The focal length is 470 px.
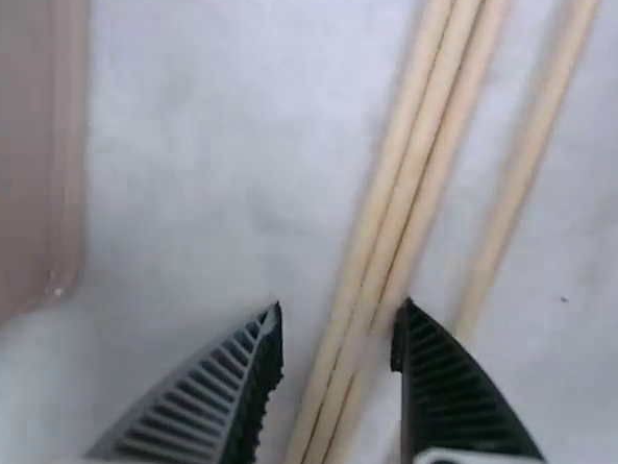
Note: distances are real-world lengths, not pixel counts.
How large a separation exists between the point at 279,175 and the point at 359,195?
0.85 inches

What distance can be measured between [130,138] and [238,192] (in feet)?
0.104

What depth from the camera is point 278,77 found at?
117mm

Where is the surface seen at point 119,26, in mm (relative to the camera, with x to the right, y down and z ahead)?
(-47, -51, 118)

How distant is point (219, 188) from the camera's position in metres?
0.127

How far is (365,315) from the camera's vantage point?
0.132m

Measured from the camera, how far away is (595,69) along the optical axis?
109 millimetres

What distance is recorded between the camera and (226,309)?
0.137 metres

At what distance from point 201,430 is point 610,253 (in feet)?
0.348

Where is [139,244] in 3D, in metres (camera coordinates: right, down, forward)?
(-0.048, 0.004, 0.135)

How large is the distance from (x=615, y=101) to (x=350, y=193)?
0.065 m

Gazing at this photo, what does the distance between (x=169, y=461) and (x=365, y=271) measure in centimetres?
6.9

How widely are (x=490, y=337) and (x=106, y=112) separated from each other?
120 mm

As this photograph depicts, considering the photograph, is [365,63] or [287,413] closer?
[365,63]

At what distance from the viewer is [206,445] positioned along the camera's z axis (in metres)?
0.083

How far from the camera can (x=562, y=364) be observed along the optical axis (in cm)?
12.9

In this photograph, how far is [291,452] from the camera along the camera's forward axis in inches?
5.80

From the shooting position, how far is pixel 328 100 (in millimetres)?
118

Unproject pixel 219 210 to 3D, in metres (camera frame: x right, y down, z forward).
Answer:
(-0.025, -0.006, 0.129)
